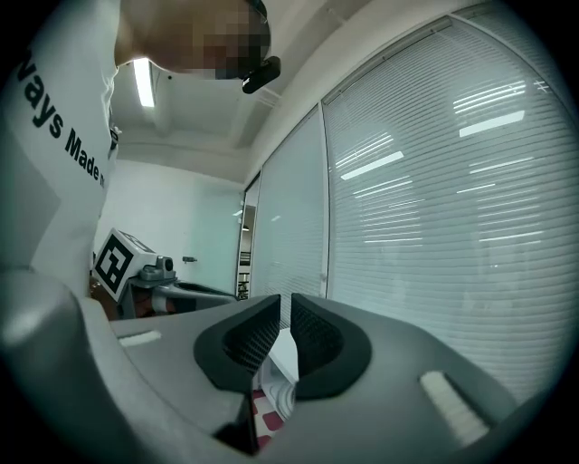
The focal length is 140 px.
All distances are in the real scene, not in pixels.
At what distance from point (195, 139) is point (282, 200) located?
9.512 feet

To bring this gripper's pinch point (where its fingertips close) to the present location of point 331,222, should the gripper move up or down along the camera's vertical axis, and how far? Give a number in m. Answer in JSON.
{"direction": "up", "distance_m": 0.080}

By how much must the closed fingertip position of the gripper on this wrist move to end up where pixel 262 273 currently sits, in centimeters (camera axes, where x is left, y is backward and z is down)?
(23.9, -116.9, 38.6)

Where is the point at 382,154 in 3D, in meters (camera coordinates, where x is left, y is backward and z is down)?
(-0.388, -0.458, -0.303)

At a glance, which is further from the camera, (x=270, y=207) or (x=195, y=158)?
(x=195, y=158)

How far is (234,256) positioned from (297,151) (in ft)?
7.075

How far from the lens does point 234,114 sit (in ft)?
6.734

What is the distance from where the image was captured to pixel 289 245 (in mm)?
938

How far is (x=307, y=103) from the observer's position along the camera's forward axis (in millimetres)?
1010

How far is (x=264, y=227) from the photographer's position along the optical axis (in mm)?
1401

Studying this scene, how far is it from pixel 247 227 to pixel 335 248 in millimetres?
2341

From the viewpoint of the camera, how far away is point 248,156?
2.967 metres

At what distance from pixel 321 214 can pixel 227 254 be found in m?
2.239

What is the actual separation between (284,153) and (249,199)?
5.598ft

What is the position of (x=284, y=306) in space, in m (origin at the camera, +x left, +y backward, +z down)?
(0.025, -0.869, 0.546)

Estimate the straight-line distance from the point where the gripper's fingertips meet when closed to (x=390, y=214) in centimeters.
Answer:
49.6

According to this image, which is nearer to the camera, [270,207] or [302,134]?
[302,134]

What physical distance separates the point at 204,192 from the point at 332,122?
2482 millimetres

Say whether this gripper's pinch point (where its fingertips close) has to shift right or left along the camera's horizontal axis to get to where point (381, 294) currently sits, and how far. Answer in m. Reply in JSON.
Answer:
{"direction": "right", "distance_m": 0.333}

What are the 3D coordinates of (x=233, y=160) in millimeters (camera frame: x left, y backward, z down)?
(1233, -2807, -1525)

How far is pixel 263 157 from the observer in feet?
6.083

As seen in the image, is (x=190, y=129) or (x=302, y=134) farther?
(x=190, y=129)

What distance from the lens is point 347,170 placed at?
24.01 inches

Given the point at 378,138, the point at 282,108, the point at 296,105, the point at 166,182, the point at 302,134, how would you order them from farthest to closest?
the point at 166,182, the point at 282,108, the point at 296,105, the point at 302,134, the point at 378,138

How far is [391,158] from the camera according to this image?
0.425 m

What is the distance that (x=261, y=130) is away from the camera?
240.5cm

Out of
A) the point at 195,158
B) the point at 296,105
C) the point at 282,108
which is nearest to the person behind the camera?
the point at 296,105
